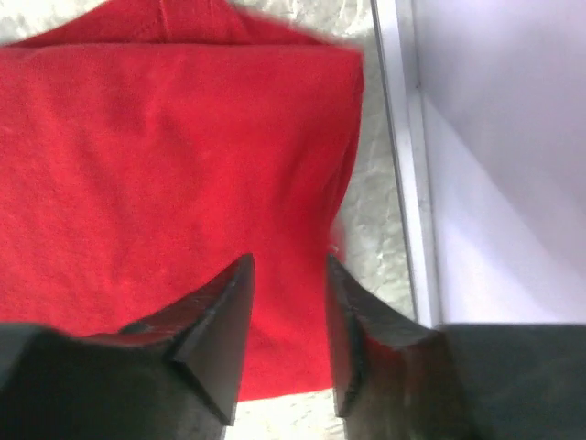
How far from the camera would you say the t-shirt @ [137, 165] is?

~6.5 inches.

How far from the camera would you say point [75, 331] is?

~7.4 inches.

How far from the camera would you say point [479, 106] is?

~5.6 inches.

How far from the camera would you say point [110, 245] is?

~7.0 inches.

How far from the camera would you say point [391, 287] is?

~9.1 inches.

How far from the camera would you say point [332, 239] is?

~8.2 inches.

